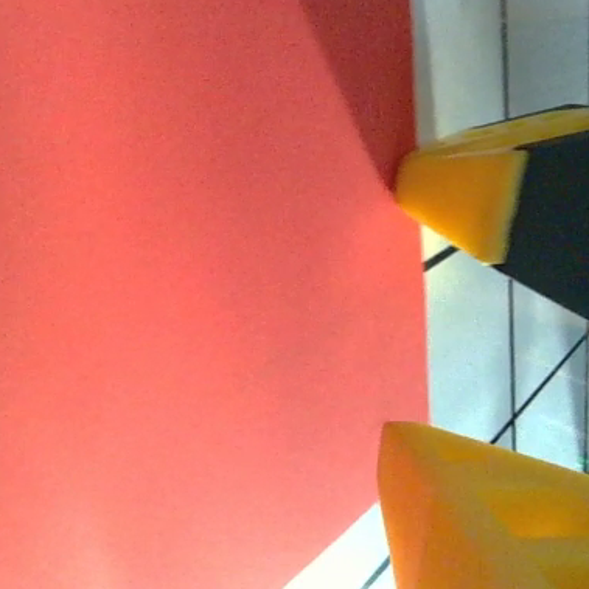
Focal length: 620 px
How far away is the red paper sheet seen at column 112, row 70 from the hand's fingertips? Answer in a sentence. From the end effector fingertips to the red paper sheet it is 7.5 cm.
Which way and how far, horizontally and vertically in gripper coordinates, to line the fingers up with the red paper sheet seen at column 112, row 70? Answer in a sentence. To center the red paper sheet seen at column 112, row 70 on the tool axis, the gripper moves 2.4 cm left and 4.6 cm up.
